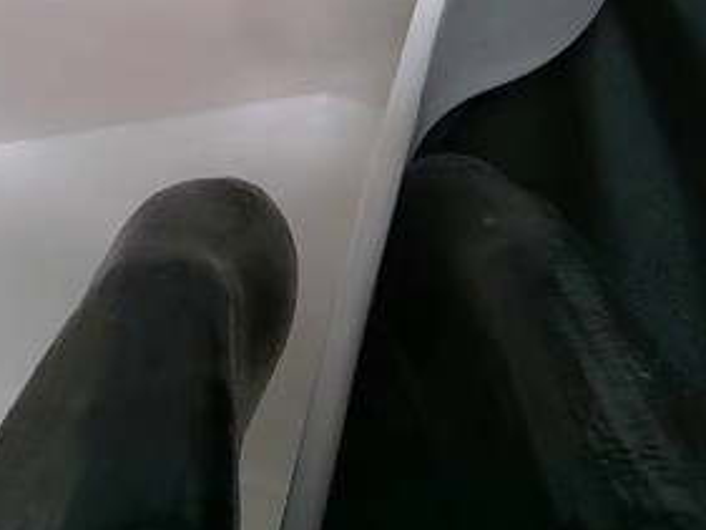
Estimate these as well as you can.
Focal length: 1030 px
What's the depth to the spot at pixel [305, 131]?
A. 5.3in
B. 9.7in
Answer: A
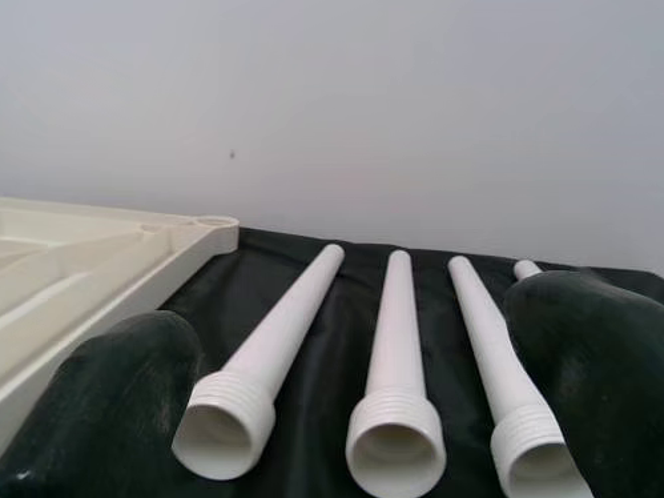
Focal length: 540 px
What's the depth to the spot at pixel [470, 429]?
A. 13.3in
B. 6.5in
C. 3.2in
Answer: A
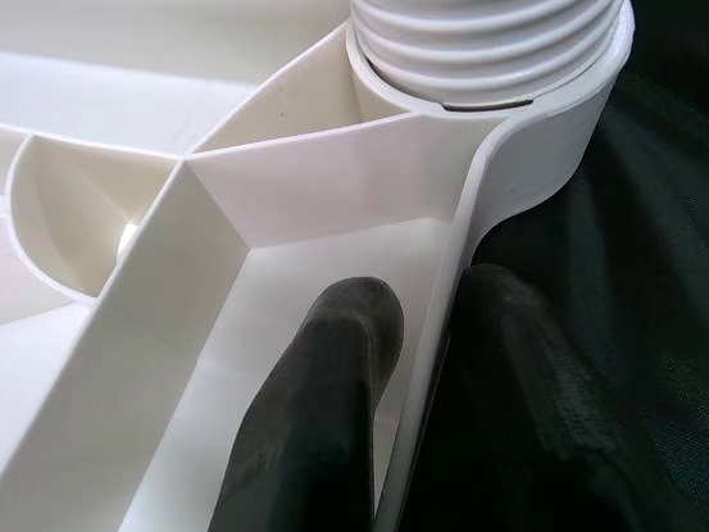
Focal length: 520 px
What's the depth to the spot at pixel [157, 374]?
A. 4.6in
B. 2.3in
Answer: A
